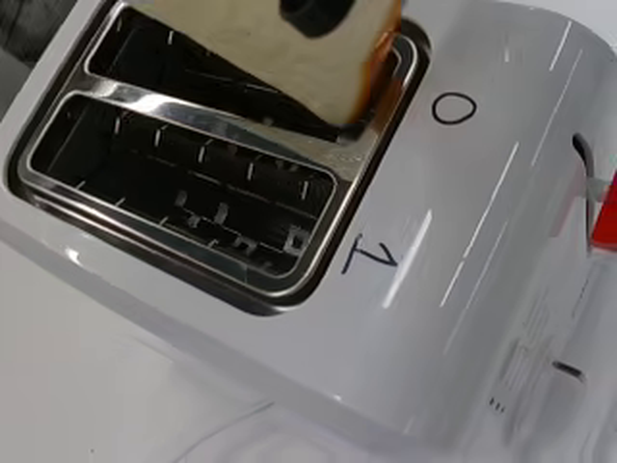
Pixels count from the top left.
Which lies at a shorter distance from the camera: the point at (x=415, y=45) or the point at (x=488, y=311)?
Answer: point at (x=488, y=311)
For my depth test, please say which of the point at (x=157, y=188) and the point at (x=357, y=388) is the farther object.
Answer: point at (x=157, y=188)
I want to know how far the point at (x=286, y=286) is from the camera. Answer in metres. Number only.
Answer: 0.179
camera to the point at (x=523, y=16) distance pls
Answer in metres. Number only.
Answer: 0.181
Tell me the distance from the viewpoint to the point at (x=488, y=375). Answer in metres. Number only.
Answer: 0.169
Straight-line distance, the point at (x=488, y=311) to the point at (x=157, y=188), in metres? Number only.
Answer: 0.189
